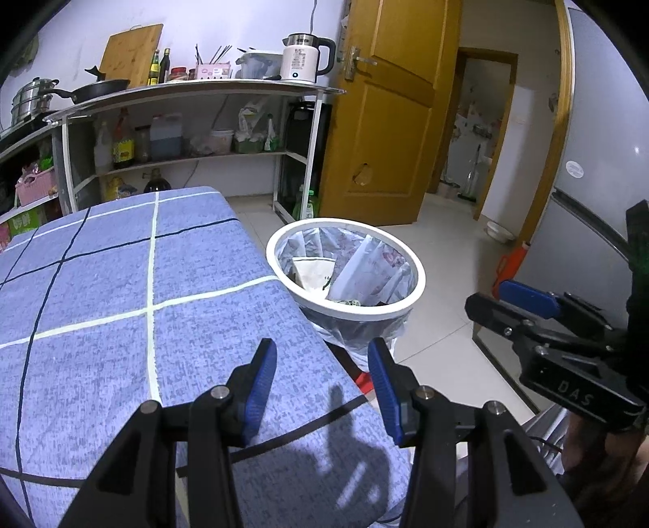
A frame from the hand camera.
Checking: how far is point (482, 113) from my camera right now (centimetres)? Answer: 240.1 centimetres
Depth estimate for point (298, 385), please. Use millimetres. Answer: 173 millimetres
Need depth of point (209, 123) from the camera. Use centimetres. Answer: 100.4 centimetres
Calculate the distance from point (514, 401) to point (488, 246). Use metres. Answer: 1.464 metres
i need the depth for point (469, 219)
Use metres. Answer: 2.178 metres
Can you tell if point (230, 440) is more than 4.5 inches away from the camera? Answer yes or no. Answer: no
